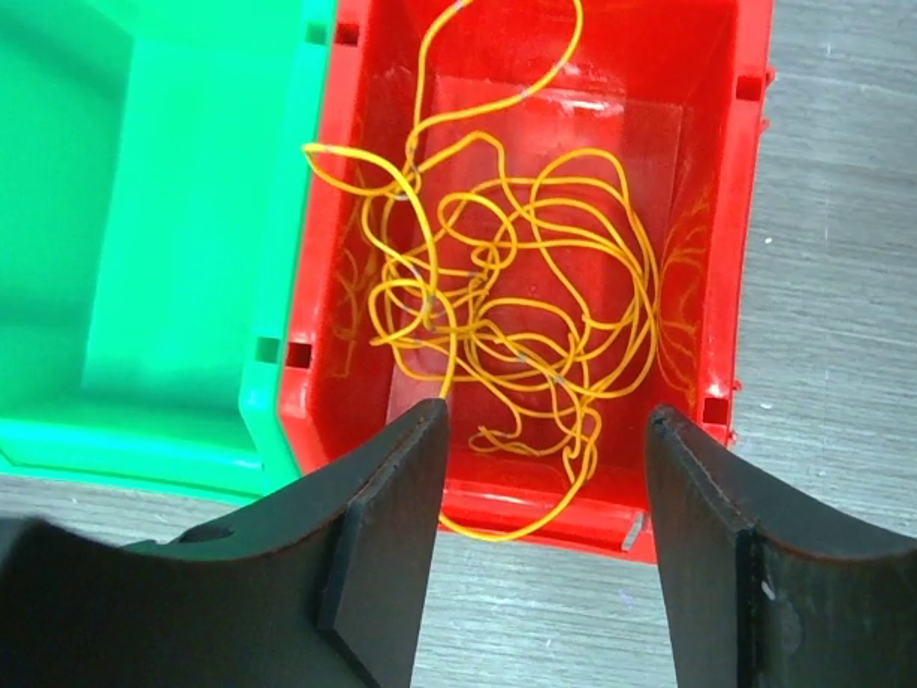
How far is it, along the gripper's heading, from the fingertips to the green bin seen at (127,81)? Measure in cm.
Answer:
15.9 cm.
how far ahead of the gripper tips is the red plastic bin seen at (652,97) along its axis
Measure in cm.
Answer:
14.7 cm.
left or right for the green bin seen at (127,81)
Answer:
Left.
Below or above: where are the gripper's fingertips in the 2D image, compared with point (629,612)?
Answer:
Above.
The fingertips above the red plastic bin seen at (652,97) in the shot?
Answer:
No.
